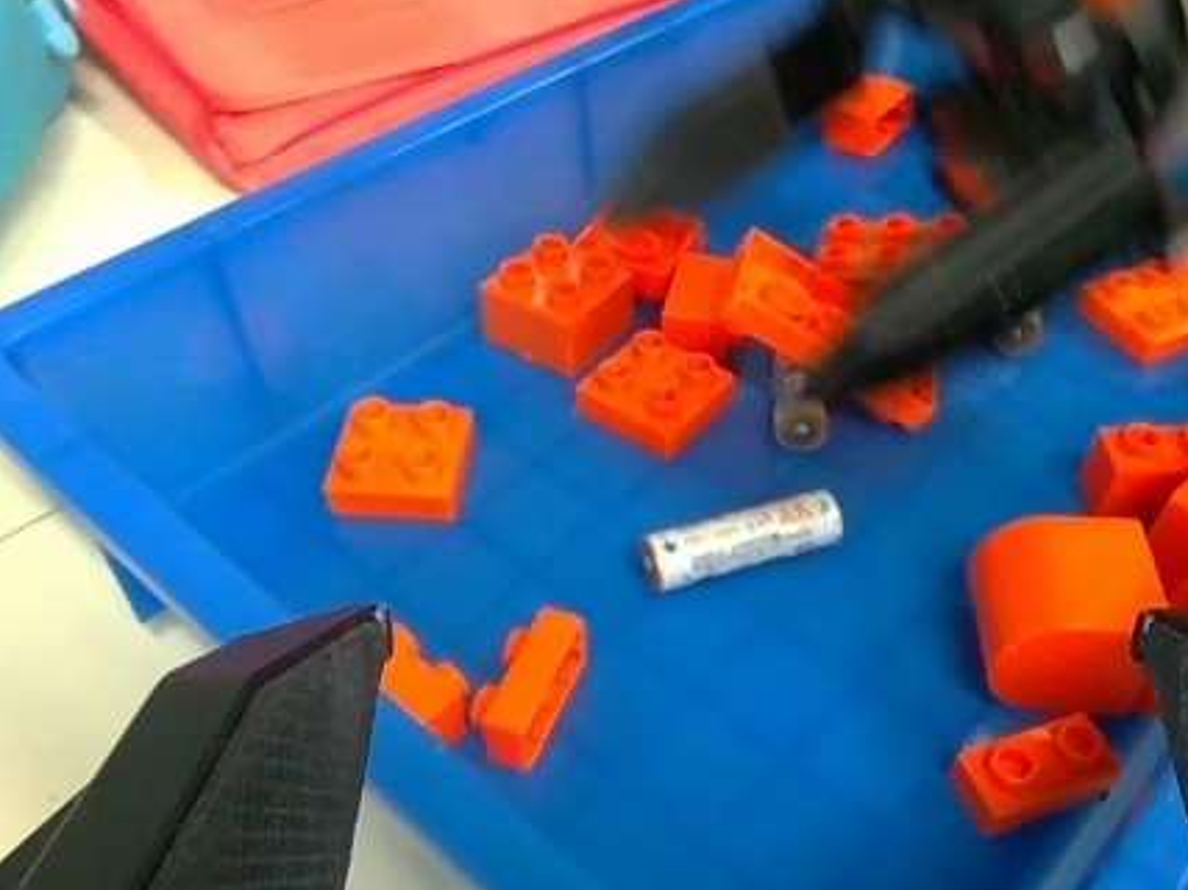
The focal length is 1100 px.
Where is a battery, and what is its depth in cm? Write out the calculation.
Position in the image: (791, 527)
Opposite edges: (643, 567), (839, 511)
Size in pixels = √((839 - 643)² + (567 - 511)²) = 204 px
Physical size ≈ 4.8 cm
Distance = focal length · physical size / size in pixels = 1100 · 4.8 / 204 = 25.9 cm
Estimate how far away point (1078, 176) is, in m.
0.19
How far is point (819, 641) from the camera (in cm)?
24.7
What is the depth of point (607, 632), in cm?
24.6
